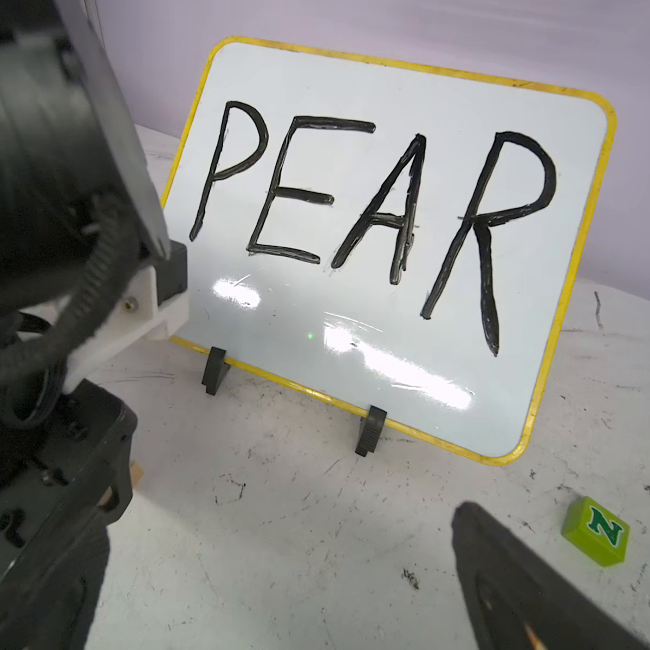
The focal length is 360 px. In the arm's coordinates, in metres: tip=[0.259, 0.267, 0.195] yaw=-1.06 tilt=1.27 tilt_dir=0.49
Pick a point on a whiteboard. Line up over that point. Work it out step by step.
Whiteboard: pixel (326, 326)
Spot straight below the gripper: (258, 636)
Offset right in the image ≈ 0.048 m
Offset up in the image ≈ 0.183 m
Image right, in the arm's axes = (cos(yaw), sin(yaw)) = (cos(-1.06), sin(-1.06)) = (0.489, -0.872)
Image up, in the arm's axes = (-sin(yaw), cos(yaw)) = (0.872, 0.489)
Move = offset right × image right + offset up × image up = 0.048 × (0.489, -0.872) + 0.183 × (0.872, 0.489) = (0.183, 0.048) m
New position = tip + move = (0.259, 0.267) + (0.183, 0.048) = (0.442, 0.315) m
Length of the move = √(0.183² + 0.048²) = 0.189 m
Lined up to begin with (within 0.02 m)? 0.189 ≥ 0.02, so no
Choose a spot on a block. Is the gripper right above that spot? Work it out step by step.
Block: pixel (597, 531)
Spot straight below the gripper: (258, 636)
Offset right in the image ≈ 0.236 m
Offset up in the image ≈ 0.056 m
Image right, in the arm's axes = (cos(yaw), sin(yaw)) = (cos(-1.06), sin(-1.06)) = (0.489, -0.872)
Image up, in the arm's axes = (-sin(yaw), cos(yaw)) = (0.872, 0.489)
Move = offset right × image right + offset up × image up = 0.236 × (0.489, -0.872) + 0.056 × (0.872, 0.489) = (0.164, -0.178) m
New position = tip + move = (0.259, 0.267) + (0.164, -0.178) = (0.423, 0.089) m
Length of the move = √(0.164² + (-0.178)²) = 0.242 m
Lined up (within 0.02 m)? 0.242 ≥ 0.02, so no
